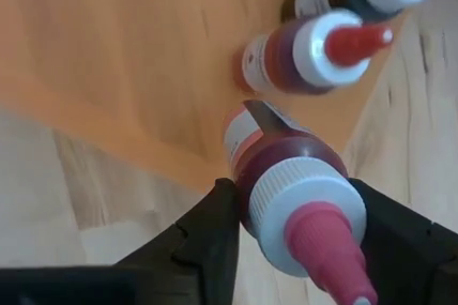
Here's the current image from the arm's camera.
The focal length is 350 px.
To make the centring error on the red bottle at (305, 60) worse, should the camera be rotated left or right?
Options: right | left
Answer:
left
To slide the pink bottle at (303, 212) away from the centre of the photo, which side of it should you push on, left or right?
Options: left | right
Answer:
left
For which would a laser rangefinder at the camera measure a longer light flight time: the pink bottle at (303, 212) or the red bottle at (305, 60)?
Options: the red bottle | the pink bottle
Answer:
the red bottle
